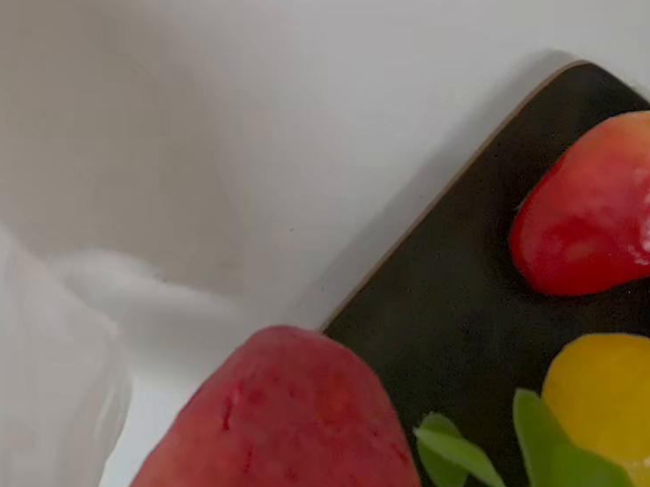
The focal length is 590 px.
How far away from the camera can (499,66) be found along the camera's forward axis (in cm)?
28.1

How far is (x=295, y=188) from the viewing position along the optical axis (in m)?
0.25

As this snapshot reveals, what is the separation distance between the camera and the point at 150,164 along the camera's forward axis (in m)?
0.25

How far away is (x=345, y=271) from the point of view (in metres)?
0.24

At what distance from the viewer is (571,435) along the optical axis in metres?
0.19

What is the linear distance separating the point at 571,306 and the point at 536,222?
0.04m

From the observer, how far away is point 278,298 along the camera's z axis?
9.40 inches

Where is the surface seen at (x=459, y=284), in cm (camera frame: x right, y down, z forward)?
(5.0, 1.4, 23.3)

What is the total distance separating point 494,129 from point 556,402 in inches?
4.63

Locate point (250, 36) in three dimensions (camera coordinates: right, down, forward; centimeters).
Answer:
(-3.6, -9.0, 27.1)

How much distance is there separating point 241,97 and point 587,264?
15.2 cm

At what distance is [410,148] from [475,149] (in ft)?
0.09

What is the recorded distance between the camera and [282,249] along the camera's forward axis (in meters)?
0.24

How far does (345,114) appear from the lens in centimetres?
26.5

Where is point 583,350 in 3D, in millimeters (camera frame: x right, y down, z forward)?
(84, 33, 208)

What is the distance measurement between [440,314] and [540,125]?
0.280ft

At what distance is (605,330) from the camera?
0.790 ft
